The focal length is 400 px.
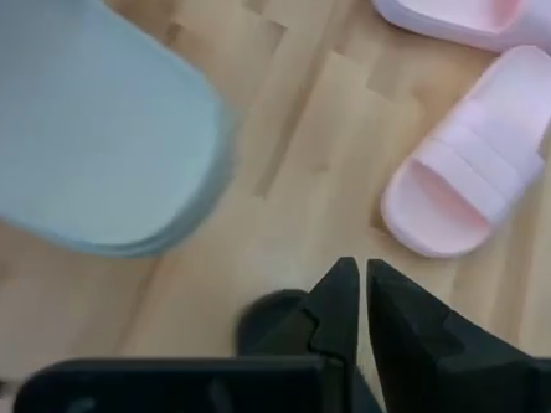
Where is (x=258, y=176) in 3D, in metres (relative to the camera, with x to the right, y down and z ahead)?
(-0.013, -0.024, 0.333)

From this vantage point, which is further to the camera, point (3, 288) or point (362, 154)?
point (362, 154)

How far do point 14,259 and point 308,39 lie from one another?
11.43 inches

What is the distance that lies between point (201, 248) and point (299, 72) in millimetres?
176

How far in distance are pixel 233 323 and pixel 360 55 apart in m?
0.264

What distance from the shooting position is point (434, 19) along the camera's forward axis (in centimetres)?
36.2

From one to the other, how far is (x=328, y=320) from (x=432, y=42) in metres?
0.400

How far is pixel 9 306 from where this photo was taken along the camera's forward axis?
28.9 cm

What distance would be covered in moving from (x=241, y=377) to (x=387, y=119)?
0.358m

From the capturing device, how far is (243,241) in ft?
1.052

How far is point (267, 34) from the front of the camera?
1.187ft

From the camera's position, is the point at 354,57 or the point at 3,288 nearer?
the point at 3,288

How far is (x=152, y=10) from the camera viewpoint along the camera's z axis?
0.349 meters

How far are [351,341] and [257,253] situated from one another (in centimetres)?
25.9

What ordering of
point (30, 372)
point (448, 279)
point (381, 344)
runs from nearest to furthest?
point (381, 344) → point (30, 372) → point (448, 279)

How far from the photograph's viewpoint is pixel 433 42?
0.389 meters

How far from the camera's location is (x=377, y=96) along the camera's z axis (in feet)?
1.201

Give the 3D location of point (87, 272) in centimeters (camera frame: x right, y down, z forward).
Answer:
(-13.1, 4.6, 30.0)

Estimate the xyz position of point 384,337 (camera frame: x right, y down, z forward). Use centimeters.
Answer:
(2.3, 2.7, 8.1)

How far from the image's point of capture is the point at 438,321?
6.6cm

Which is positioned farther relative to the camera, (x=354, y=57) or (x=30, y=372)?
(x=354, y=57)

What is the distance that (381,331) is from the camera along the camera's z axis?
0.083 metres

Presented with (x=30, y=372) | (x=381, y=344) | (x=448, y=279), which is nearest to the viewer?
(x=381, y=344)
